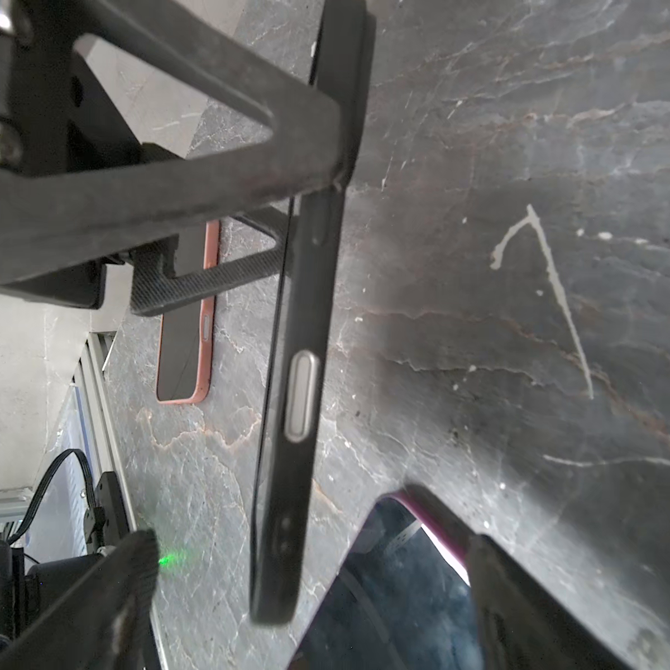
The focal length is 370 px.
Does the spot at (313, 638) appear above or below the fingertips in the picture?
The spot at (313, 638) appears below the fingertips in the picture.
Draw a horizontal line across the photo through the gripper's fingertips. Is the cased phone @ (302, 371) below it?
No.
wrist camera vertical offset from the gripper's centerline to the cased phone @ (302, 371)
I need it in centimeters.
In the end effector frame, the vertical misalignment between the approach axis and the cased phone @ (302, 371) is 4.5 centimeters up.
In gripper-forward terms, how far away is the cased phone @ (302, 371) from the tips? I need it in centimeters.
In the pointing direction, the distance still to close between the jaws and the cased phone @ (302, 371) is 0.7 centimeters.
